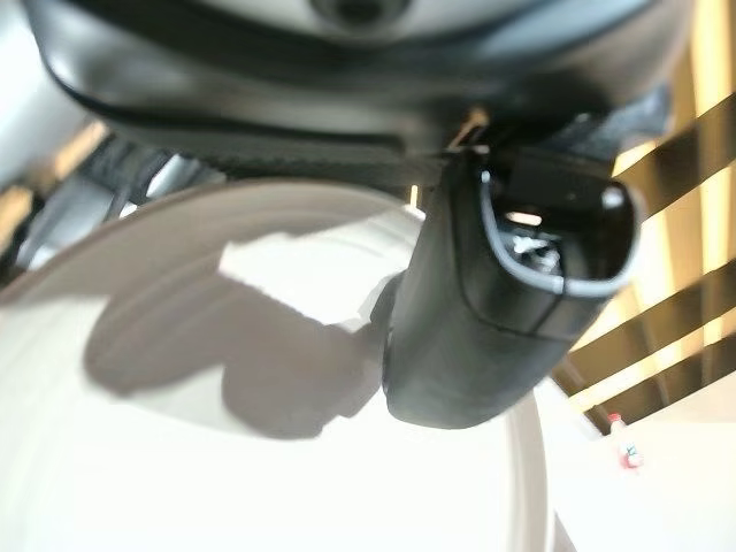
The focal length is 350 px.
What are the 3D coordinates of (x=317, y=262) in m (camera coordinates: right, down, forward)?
(-0.023, -0.010, 0.122)

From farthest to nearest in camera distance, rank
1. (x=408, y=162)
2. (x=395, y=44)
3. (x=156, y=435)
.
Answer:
(x=156, y=435), (x=408, y=162), (x=395, y=44)

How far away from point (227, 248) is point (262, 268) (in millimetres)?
13

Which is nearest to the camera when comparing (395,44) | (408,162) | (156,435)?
(395,44)

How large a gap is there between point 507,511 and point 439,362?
0.086 m

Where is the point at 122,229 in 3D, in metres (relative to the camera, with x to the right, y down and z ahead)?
(-0.074, -0.018, 0.100)

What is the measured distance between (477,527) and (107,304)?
13.3 centimetres

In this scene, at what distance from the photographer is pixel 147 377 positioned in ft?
0.329

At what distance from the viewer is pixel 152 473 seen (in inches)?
3.60

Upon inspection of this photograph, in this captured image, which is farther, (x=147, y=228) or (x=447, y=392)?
(x=147, y=228)

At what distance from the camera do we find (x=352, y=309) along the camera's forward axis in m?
0.122

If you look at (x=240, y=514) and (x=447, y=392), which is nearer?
(x=447, y=392)

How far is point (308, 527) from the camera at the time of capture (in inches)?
3.95

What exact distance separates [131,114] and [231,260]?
2.63 inches

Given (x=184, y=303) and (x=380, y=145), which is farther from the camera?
(x=184, y=303)

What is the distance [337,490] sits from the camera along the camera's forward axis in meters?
0.108

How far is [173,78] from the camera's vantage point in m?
0.047

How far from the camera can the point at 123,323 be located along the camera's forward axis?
4.06 inches

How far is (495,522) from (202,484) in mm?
91

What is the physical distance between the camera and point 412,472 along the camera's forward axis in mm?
119

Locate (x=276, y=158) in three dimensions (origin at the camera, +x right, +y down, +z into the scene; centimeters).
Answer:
(-2.0, -2.5, 6.6)

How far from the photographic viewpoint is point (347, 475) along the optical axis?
0.112 metres
